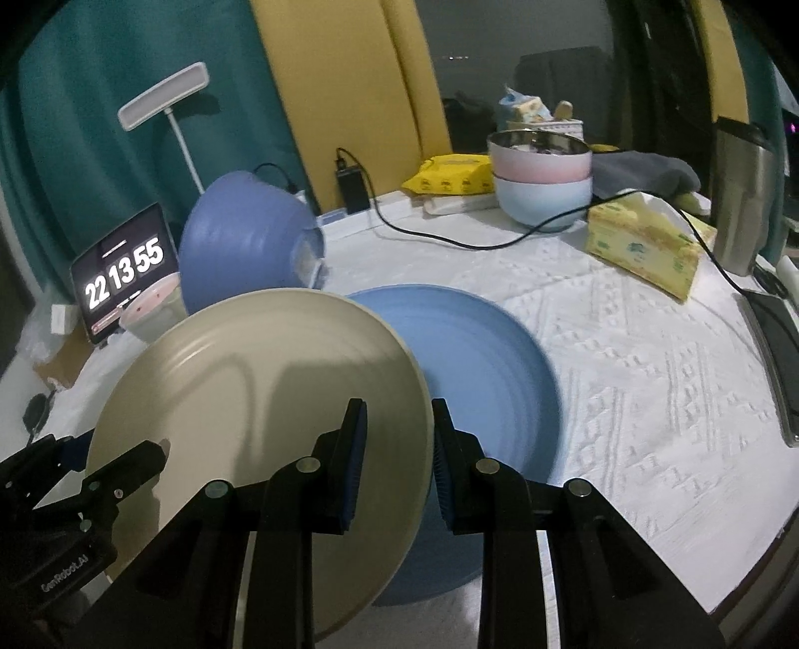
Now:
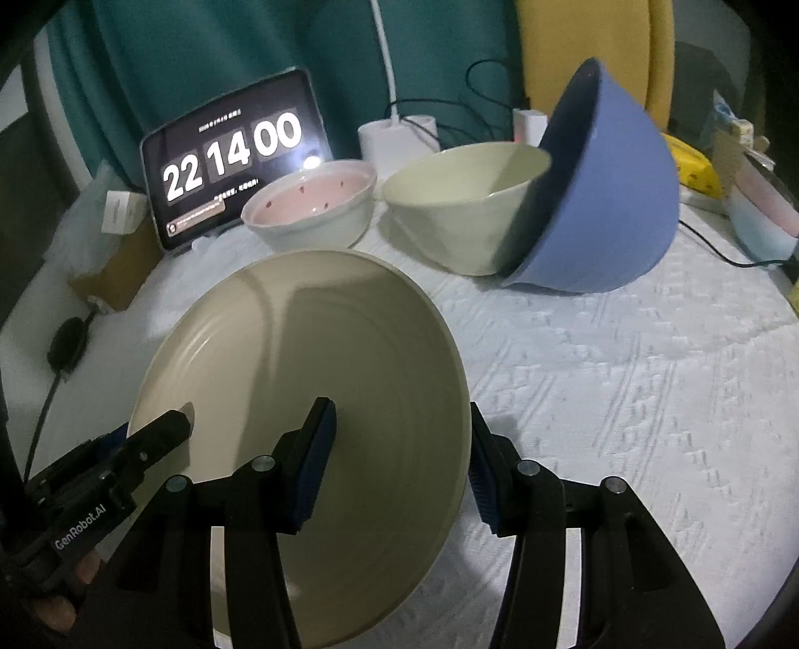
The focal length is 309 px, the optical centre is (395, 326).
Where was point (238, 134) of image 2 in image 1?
[126, 257]
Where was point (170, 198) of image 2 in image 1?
[91, 307]
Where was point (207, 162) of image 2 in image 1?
[110, 280]
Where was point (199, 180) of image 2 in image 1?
[107, 293]
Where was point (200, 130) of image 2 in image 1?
[103, 256]
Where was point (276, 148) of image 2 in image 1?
[148, 266]
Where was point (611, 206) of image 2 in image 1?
[202, 280]
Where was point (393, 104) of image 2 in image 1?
hidden
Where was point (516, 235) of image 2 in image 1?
hidden
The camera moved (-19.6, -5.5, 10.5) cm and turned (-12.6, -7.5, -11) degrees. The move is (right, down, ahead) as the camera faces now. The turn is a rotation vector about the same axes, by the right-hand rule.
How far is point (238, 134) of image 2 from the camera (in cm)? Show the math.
Same point in image 1: (126, 257)
Lens distortion: too large to triangulate
Depth ≈ 28.6 cm
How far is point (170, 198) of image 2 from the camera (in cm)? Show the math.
Same point in image 1: (91, 307)
Lens distortion: too large to triangulate
Depth ≈ 28.8 cm
